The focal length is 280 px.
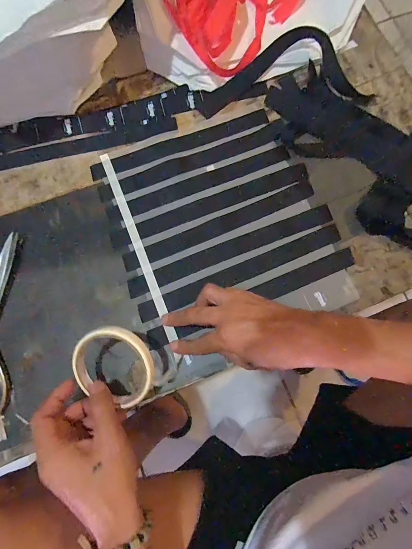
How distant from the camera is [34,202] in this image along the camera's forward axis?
391 millimetres

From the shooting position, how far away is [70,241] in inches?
15.05

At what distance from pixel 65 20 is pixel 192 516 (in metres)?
0.597

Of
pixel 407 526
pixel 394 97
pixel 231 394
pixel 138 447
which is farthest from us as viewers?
pixel 231 394

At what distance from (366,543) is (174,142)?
1.624 ft

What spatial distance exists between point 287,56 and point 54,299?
1.597 feet

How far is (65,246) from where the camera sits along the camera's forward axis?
1.245 feet

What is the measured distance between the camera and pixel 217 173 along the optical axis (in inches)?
16.36

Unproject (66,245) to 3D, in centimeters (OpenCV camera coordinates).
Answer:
(-19.0, -4.0, 38.0)

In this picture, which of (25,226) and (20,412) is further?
(25,226)

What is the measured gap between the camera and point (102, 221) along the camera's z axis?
1.285 ft

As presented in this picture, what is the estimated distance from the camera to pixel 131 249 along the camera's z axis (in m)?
0.384

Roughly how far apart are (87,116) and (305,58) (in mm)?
337

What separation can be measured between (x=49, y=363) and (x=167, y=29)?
1.614 ft

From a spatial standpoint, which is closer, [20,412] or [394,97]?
[20,412]

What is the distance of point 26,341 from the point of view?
13.91 inches

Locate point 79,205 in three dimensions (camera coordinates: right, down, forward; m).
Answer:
(-0.179, -0.098, 0.397)

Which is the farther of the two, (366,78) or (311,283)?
(366,78)

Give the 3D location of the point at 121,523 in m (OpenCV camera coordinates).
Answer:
(-0.070, 0.206, 0.231)

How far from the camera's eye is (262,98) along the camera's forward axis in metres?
0.431

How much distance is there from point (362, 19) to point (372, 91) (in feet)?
0.417

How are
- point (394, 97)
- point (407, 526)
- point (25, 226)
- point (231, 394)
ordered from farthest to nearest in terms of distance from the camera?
point (231, 394) → point (394, 97) → point (25, 226) → point (407, 526)

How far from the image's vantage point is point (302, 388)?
0.708 meters
